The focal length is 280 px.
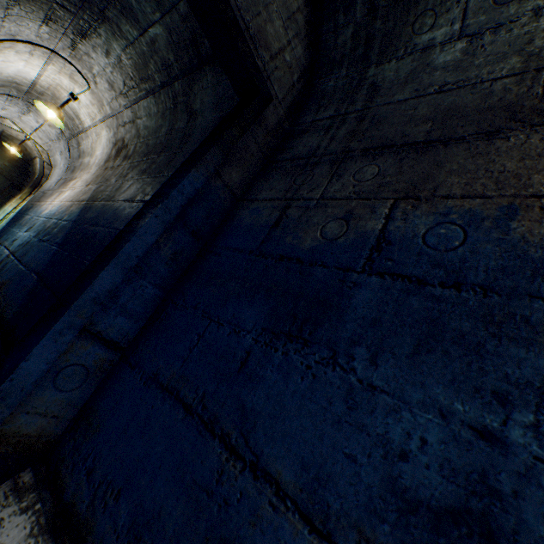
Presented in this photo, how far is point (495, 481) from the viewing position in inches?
19.4

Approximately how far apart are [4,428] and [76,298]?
1.63 ft

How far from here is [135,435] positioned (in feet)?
3.05

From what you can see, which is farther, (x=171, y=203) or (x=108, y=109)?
(x=108, y=109)

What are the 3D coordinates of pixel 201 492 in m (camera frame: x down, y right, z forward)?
(0.58, -0.18, 0.72)

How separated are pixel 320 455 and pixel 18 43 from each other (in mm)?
5308

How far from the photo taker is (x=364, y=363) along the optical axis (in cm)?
72

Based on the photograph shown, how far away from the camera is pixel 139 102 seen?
11.5 feet

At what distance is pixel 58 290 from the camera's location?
6.81 ft

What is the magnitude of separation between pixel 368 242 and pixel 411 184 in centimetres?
30

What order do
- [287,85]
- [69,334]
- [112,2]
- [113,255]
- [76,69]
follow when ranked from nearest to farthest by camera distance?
[69,334], [113,255], [287,85], [112,2], [76,69]

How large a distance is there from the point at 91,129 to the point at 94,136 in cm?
14

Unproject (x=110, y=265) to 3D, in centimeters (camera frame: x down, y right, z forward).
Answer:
(-2, -65, 111)

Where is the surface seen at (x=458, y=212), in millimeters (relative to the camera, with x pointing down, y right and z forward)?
(-184, 580, 853)

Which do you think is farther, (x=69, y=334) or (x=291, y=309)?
(x=69, y=334)

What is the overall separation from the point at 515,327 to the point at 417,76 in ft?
4.40

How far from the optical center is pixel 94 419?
107 centimetres

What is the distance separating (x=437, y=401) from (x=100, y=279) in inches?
46.5

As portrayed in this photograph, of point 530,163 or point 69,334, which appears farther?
point 69,334

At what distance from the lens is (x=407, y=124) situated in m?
1.24

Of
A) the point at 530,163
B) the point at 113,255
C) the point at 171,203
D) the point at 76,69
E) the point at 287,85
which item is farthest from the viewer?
the point at 76,69

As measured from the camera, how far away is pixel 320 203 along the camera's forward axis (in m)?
1.21

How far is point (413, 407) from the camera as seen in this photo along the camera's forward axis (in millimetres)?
613
